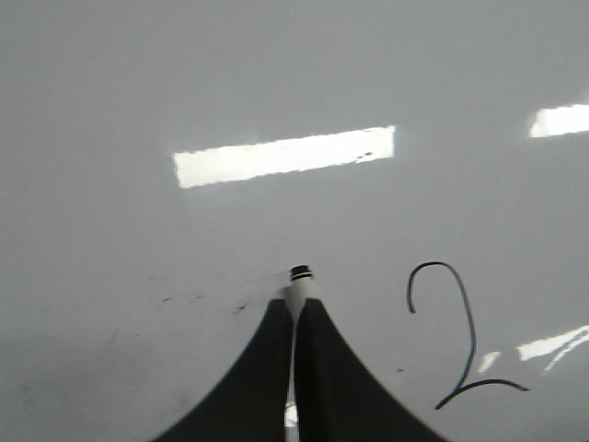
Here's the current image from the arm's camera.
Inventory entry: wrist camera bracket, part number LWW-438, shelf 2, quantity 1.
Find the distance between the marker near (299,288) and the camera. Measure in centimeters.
32.2 cm.
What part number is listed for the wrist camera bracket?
The part number listed is LWW-438.
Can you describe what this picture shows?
A dark gripper and a white marker with a black end are in front of a shiny white surface with a curved black line, like a number 2, drawn on it.
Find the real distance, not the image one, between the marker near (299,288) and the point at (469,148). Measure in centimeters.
20.4 cm.
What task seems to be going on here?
The gripper seems to be writing or drawing on a whiteboard with a marker.
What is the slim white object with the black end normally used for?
It is normally used for writing or drawing.
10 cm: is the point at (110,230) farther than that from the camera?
Yep.
